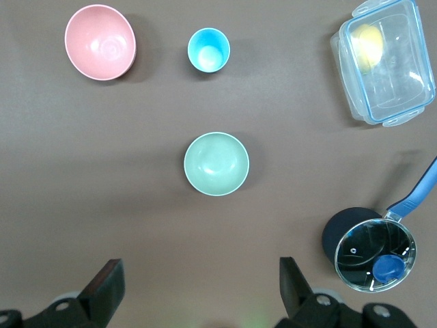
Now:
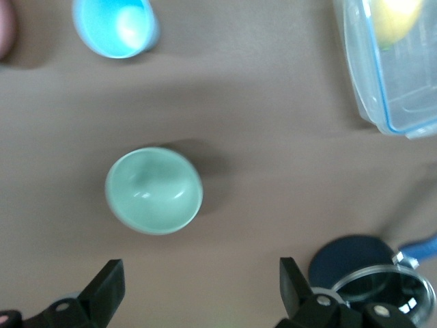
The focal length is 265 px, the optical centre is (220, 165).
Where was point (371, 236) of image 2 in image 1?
[367, 207]
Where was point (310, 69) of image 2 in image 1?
[318, 86]
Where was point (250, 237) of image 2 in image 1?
[278, 208]
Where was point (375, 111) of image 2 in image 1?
[362, 108]
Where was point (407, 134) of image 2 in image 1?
[383, 123]
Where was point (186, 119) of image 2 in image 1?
[237, 118]
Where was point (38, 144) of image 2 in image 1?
[132, 134]
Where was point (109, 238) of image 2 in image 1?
[172, 208]
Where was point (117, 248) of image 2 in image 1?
[177, 217]
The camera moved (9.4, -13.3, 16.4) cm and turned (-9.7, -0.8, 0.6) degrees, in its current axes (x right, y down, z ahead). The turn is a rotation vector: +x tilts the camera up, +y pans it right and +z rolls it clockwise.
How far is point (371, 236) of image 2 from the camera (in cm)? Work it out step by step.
Match in image 1: (367, 207)
Lens distortion: small
Without the rotation = (367, 207) rotated by (9.7, 0.8, -0.6) degrees = (370, 160)
Parallax in y = 160 − 236 = -76 px
Pixels from centre = 160 − 165 = -5 px
Depth = (focal length × move down − pixels from centre × move ahead) ÷ parallax = (265 × (-13.3) − (-5) × 16.4) ÷ (-76) = (-3524.5 − (-82)) ÷ (-76) = -3442.5 ÷ (-76) = 45.3 cm
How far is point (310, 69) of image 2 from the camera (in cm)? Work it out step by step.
Match in image 1: (318, 86)
Lens distortion: small
Without the rotation = (318, 86) rotated by (9.7, 0.8, -0.6) degrees = (328, 32)
Parallax in y = 32 − 69 = -37 px
Pixels from centre = 32 − 165 = -133 px
Depth = (focal length × move down − pixels from centre × move ahead) ÷ parallax = (265 × (-13.3) − (-133) × 16.4) ÷ (-37) = (-3524.5 − (-2181.2)) ÷ (-37) = -1343.3 ÷ (-37) = 36.3 cm
